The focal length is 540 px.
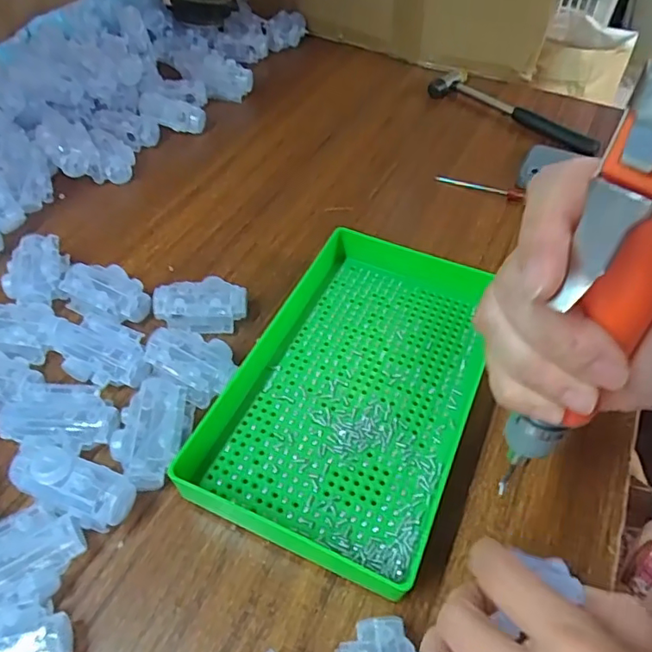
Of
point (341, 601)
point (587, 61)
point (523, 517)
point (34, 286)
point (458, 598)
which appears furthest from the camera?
point (587, 61)

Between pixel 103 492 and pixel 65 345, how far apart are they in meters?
0.130

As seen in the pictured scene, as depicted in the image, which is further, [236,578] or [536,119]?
[536,119]

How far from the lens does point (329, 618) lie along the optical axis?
296 millimetres

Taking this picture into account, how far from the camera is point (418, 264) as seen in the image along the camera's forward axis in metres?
0.433

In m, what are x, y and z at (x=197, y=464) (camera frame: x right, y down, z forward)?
(-0.075, 0.081, 0.315)

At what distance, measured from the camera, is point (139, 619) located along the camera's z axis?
293 mm

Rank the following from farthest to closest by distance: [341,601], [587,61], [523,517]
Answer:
[587,61] → [523,517] → [341,601]

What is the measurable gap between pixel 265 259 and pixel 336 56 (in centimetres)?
40.0

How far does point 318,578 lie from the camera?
311 mm

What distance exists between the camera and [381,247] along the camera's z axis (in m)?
0.440

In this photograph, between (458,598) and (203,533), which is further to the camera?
(203,533)

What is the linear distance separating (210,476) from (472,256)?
302 millimetres

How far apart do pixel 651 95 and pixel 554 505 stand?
0.879 feet

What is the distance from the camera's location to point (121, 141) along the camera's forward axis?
1.808 feet

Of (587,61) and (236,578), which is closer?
(236,578)

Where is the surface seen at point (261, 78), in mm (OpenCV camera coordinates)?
(-80, -306, 666)

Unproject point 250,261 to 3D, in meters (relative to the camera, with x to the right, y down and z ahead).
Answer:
(-0.067, -0.057, 0.475)

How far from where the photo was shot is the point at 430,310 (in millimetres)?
429

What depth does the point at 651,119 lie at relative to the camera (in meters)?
0.142

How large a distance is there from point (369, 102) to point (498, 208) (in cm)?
24.3

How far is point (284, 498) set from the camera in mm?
327

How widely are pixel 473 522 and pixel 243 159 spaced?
432 millimetres
